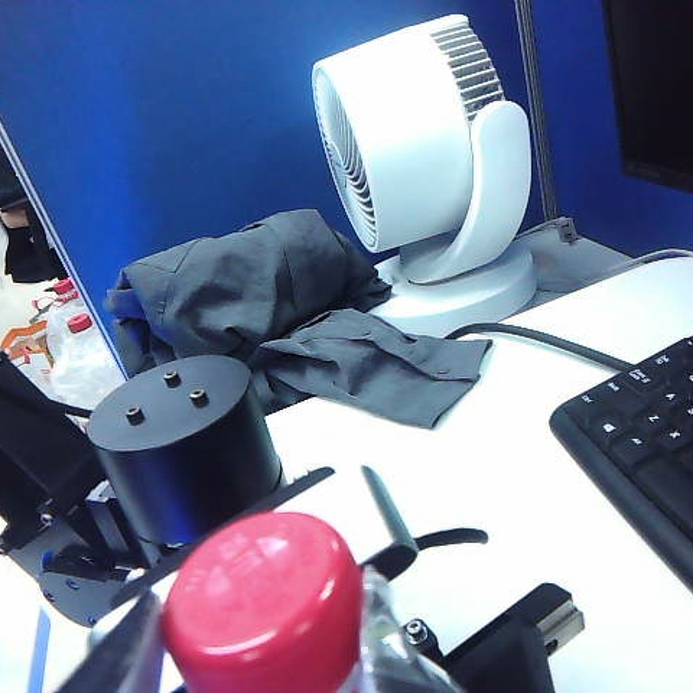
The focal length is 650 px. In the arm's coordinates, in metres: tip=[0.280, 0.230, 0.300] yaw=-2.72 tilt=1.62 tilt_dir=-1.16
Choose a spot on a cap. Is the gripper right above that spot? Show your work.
Cap: pixel (269, 592)
Spot straight below the gripper: (260, 599)
Offset right in the picture ≈ 0.002 m
Offset up in the picture ≈ -0.002 m
Picture right, in the arm's axes = (cos(yaw), sin(yaw)) = (cos(-2.72), sin(-2.72)) = (-0.912, -0.409)
Picture up, in the arm's axes = (-sin(yaw), cos(yaw)) = (0.409, -0.912)
Move = offset right × picture right + offset up × picture up = 0.002 × (-0.912, -0.409) + (-0.002) × (0.409, -0.912) = (-0.003, 0.001) m
Target = tip + move = (0.280, 0.230) + (-0.003, 0.001) = (0.277, 0.231) m
Distance to move = √((-0.003)² + 0.001²) = 0.003 m
Lined up (within 0.02 m)? 0.003 < 0.02, so yes
